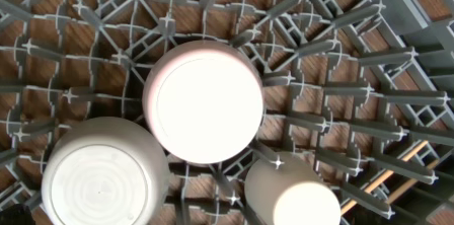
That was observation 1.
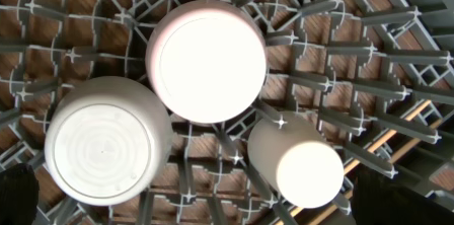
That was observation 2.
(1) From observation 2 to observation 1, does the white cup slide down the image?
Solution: yes
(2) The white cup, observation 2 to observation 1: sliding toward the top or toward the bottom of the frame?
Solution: toward the bottom
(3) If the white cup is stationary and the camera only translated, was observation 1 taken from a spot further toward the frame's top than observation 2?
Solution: yes
